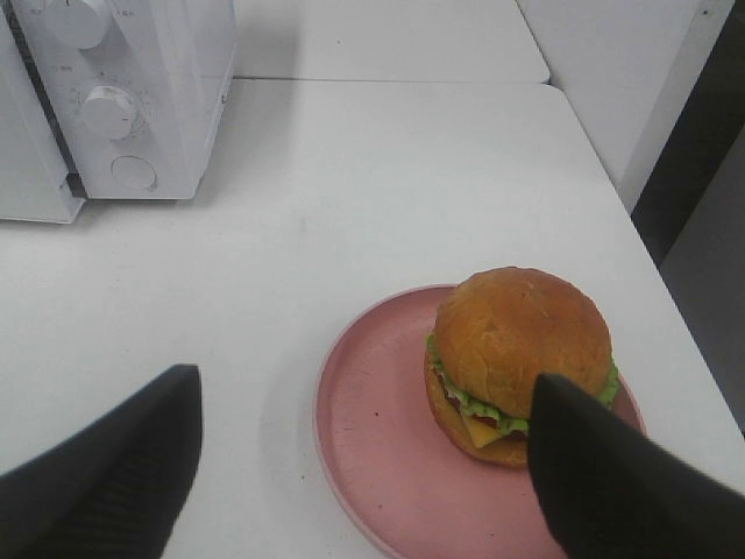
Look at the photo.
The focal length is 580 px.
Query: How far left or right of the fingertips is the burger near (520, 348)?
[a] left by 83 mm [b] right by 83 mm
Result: [b]
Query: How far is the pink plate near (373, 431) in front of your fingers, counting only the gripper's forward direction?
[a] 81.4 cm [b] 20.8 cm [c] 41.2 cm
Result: [b]
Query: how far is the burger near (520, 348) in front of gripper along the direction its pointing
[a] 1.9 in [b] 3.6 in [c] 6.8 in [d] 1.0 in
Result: [c]
